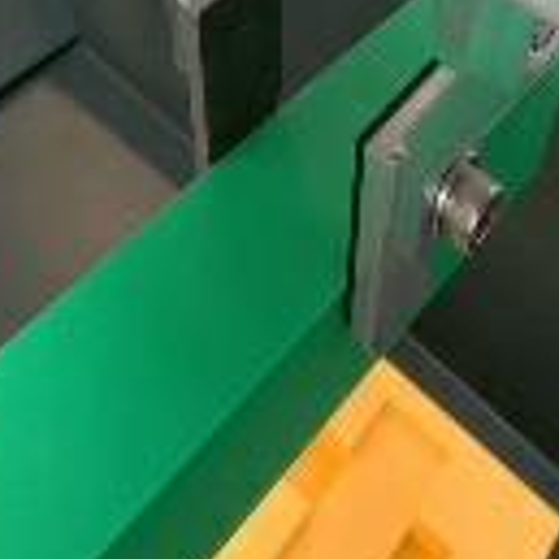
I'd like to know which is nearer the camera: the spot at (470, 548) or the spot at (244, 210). spot at (244, 210)
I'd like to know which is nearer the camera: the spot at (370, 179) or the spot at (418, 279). spot at (370, 179)
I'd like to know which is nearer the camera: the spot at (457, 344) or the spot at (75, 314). spot at (75, 314)
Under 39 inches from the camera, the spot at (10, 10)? Yep.
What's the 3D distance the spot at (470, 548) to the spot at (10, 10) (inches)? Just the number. 17.8
